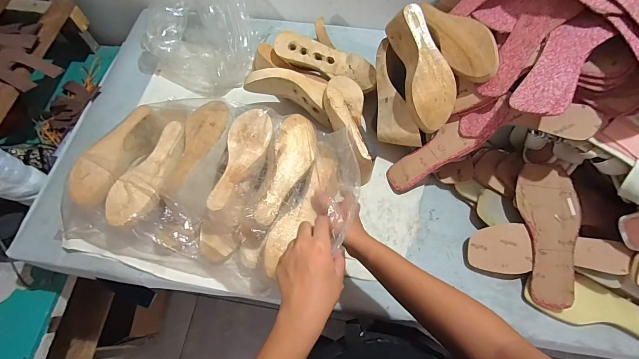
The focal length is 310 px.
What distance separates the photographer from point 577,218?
1.663 feet

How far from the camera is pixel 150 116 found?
590 millimetres

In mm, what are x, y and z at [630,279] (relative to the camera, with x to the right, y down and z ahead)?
(498, 161, 497)

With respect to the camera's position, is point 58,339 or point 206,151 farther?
point 58,339

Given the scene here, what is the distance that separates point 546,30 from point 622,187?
0.263m

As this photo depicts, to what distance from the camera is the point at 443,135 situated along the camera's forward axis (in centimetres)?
58.0

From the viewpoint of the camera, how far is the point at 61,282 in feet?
2.308

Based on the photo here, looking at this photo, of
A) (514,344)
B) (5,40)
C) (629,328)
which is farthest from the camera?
(5,40)

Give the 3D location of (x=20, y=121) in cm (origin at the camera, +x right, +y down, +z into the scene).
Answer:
(-81.6, -16.0, 84.8)

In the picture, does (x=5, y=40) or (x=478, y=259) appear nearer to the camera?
(x=478, y=259)

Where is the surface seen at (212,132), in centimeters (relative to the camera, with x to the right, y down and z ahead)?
(-19.2, -8.4, 55.4)

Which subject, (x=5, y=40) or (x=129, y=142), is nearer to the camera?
(x=129, y=142)

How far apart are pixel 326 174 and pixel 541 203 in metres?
0.371

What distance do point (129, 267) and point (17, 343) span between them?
35.8cm

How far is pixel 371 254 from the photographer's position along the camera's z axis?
427 mm

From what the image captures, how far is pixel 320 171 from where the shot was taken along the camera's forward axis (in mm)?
519

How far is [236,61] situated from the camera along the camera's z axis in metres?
0.668

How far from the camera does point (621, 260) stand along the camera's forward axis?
500 mm

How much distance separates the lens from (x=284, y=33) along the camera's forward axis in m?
0.657

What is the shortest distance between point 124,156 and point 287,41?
15.31 inches

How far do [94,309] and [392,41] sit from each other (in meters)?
1.236

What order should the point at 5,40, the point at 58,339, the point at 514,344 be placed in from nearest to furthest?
1. the point at 514,344
2. the point at 5,40
3. the point at 58,339

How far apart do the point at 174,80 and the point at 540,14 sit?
74.5 centimetres
